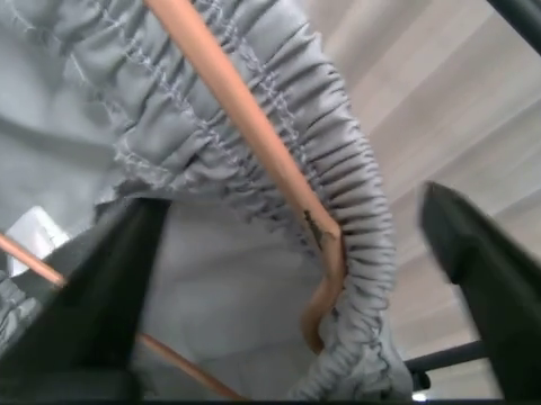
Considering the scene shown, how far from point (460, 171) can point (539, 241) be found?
0.915 feet

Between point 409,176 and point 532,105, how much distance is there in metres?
0.348

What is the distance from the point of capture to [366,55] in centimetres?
101.4

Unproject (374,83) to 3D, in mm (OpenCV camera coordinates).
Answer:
(295, -338, 1035)

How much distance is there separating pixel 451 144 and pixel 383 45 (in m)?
0.324

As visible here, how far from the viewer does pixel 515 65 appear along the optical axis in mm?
840

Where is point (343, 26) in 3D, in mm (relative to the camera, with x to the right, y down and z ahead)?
(202, -493, 1014)

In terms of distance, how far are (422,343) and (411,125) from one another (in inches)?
32.79

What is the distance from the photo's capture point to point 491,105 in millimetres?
896

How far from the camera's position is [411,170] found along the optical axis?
1.083 m

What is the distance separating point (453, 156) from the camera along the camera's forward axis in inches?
39.37

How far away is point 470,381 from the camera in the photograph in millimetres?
1290

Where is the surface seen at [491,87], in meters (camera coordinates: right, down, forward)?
(0.537, -0.280, 0.880)

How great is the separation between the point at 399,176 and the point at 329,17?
50.4 cm

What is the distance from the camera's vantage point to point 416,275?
48.47 inches

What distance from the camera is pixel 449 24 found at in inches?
34.33

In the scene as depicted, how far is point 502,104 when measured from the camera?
2.896 ft

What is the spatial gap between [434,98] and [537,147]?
0.271 m
